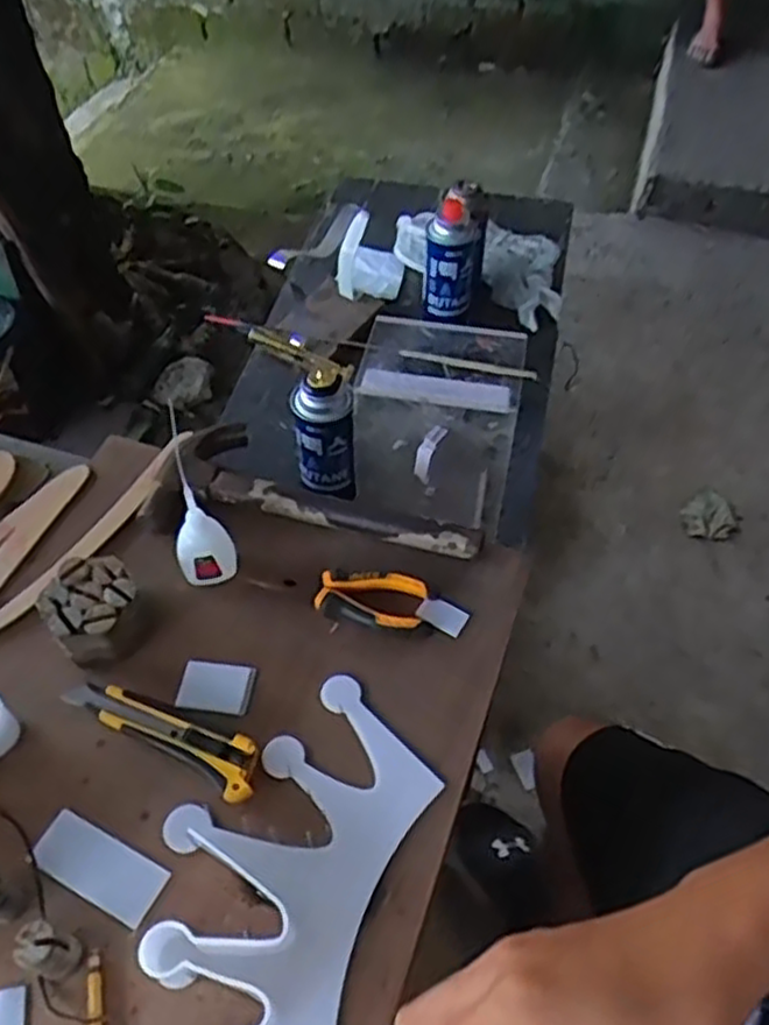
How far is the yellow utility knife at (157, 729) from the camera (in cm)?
60.1
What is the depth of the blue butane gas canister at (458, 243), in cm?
108.4
